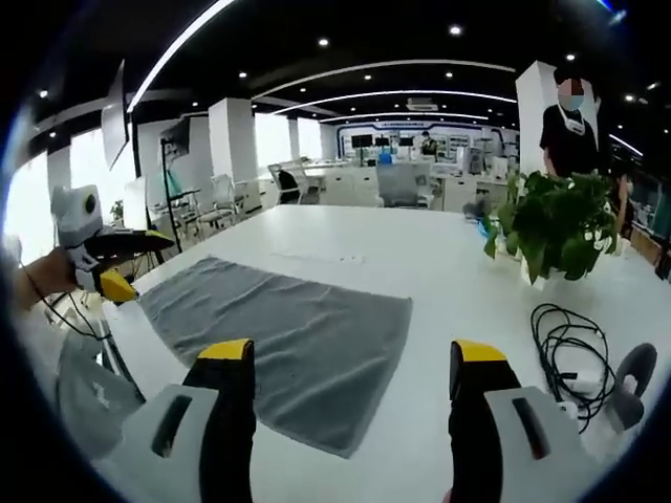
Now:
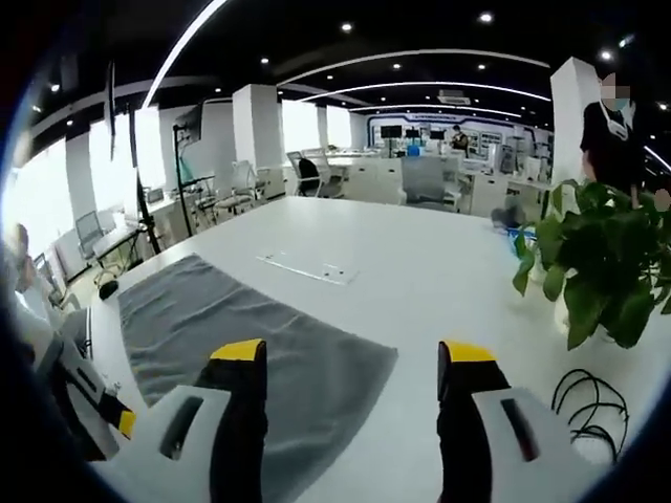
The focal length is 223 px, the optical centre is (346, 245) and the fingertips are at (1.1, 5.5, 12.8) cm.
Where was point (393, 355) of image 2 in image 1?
[409, 303]
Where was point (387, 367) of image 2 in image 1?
[408, 311]
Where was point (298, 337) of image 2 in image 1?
[337, 301]
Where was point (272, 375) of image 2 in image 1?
[321, 332]
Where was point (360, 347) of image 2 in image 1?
[385, 301]
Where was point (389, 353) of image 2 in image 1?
[406, 302]
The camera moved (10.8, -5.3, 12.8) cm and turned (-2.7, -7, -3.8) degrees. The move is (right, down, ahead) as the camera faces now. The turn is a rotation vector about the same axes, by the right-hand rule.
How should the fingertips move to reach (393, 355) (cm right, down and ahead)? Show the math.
In image 1: (409, 303)
Lens distortion: too large to triangulate
Estimated depth ≈ 29.5 cm
Right of the camera ≈ 7.0 cm
Down from the camera ≈ 16.4 cm
From the fingertips = (right, down, depth) − fingertips = (7.0, 16.4, 29.5) − (1.1, 5.5, 12.8) = (5.9, 10.9, 16.7) cm
Between the fingers? no
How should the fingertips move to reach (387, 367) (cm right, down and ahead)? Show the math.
In image 1: (408, 311)
Lens distortion: too large to triangulate
Estimated depth ≈ 27.8 cm
Right of the camera ≈ 5.8 cm
Down from the camera ≈ 17.4 cm
From the fingertips = (right, down, depth) − fingertips = (5.8, 17.4, 27.8) − (1.1, 5.5, 12.8) = (4.7, 11.9, 15.0) cm
Between the fingers? no
